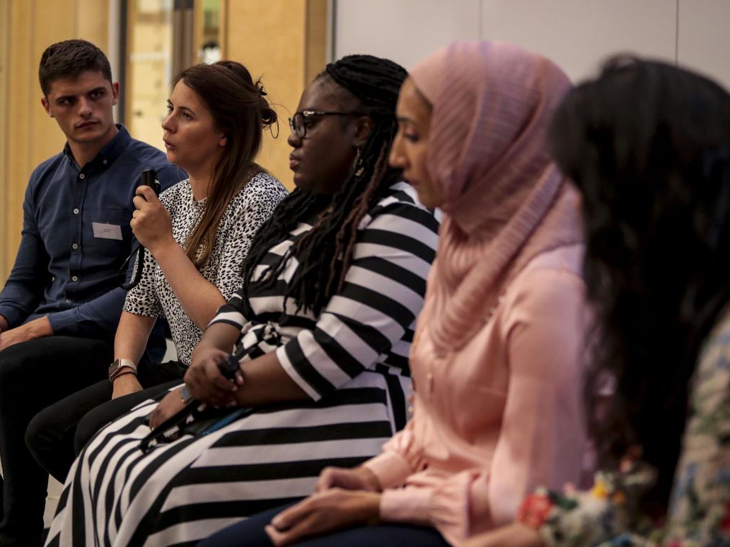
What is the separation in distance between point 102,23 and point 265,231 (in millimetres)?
7620

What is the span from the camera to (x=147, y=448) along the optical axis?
2153 mm

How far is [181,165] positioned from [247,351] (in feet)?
2.83

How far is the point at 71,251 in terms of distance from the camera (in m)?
3.29

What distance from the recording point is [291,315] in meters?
2.20

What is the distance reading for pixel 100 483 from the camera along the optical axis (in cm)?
217

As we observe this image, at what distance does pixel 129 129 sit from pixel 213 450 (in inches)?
302

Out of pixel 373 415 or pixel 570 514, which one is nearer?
pixel 570 514

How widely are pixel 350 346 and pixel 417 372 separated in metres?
0.37

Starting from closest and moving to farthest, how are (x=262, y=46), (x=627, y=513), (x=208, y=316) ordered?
1. (x=627, y=513)
2. (x=208, y=316)
3. (x=262, y=46)

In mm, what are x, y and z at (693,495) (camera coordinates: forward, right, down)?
(1018, 318, 215)

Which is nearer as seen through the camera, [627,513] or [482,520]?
[627,513]

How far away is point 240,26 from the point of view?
689 cm

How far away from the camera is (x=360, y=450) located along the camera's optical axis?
2.08 meters

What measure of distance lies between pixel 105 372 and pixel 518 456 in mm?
1894

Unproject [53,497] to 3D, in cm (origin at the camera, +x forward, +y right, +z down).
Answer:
(360, -108, 78)

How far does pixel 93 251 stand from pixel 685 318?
2.47 metres

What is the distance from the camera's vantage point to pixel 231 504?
2009 millimetres

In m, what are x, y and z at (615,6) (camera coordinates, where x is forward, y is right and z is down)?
(4.39, 1.05, -1.12)

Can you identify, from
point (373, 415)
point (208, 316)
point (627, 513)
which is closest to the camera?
point (627, 513)

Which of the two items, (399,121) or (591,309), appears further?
(399,121)

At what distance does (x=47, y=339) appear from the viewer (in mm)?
2971

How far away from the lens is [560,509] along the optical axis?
4.07 feet
